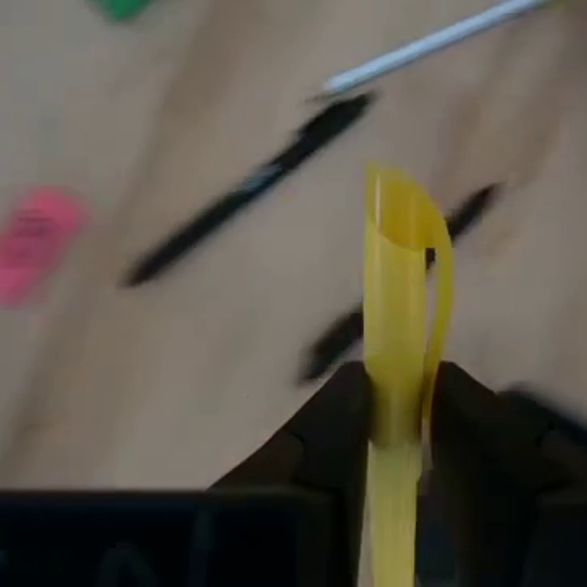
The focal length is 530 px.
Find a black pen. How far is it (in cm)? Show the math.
Pixel: (341, 114)
Edge pixels: (126, 282), (367, 94)
Size in pixels = √((367 − 126)² + (282 − 94)²) = 306 px
Real size ≈ 14.5 cm
Distance = focal length × real size / size in pixels = 530 × 14.5 / 306 = 25.1 cm
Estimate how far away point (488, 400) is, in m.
0.09
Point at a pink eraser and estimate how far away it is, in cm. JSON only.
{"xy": [18, 258], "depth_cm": 21.2}
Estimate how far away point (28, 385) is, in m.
0.22
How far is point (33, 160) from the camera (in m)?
0.22
